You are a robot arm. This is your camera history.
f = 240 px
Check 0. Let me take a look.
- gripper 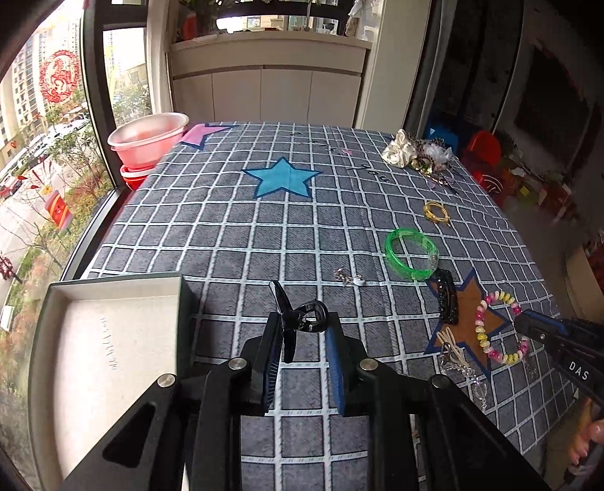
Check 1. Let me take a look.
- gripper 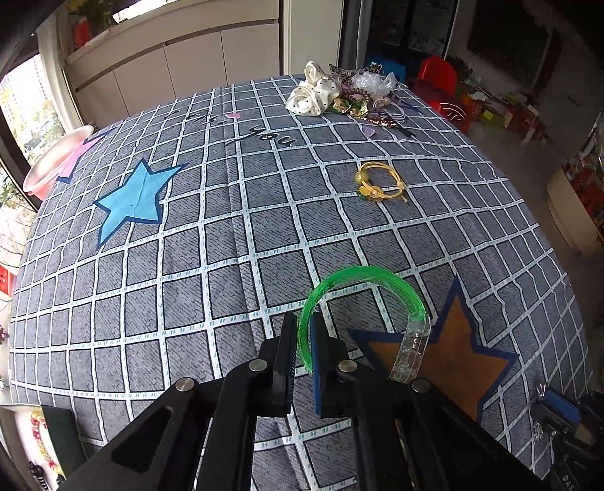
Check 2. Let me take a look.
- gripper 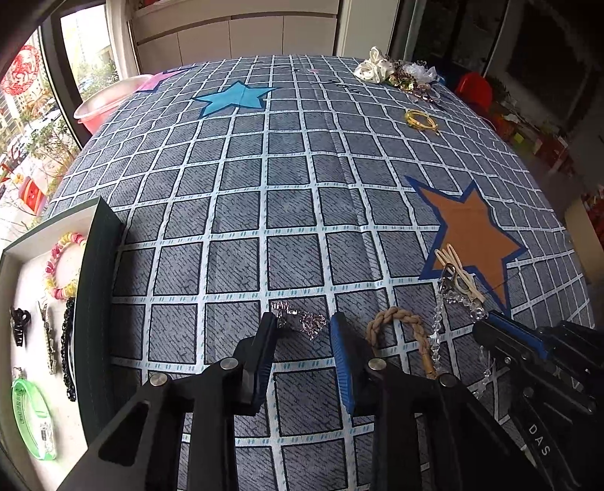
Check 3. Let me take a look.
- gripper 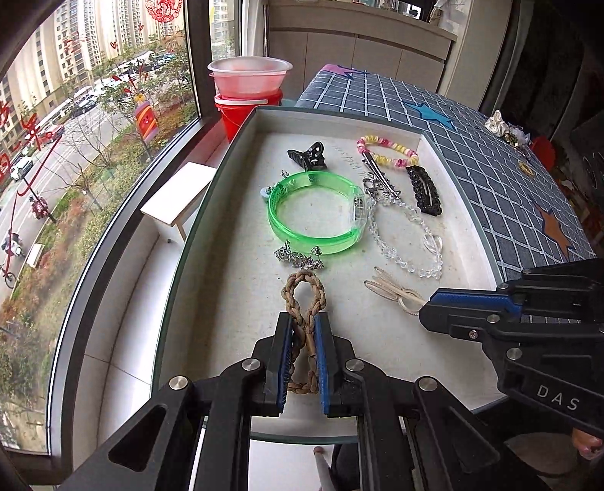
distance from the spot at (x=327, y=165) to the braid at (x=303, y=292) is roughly 13.7 centimetres
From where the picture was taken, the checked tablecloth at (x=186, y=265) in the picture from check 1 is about 16.8 centimetres away.
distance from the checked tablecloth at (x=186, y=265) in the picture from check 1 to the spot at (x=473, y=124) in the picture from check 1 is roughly 251.3 centimetres
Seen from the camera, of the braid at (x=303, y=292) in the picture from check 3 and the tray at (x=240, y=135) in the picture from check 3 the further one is the tray.
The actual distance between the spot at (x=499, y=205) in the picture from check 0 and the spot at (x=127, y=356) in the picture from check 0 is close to 203.4 centimetres.
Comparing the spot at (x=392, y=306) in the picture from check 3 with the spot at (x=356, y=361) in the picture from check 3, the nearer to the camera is the spot at (x=356, y=361) in the picture from check 3.
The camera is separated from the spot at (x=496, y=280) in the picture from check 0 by 26.8 centimetres.
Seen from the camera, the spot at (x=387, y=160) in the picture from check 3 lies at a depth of 22.6 centimetres.
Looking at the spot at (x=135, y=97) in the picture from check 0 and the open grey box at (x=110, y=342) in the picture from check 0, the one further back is the spot at (x=135, y=97) in the picture from check 0.
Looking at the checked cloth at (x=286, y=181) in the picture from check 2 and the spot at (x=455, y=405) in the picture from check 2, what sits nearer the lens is the spot at (x=455, y=405) in the picture from check 2.
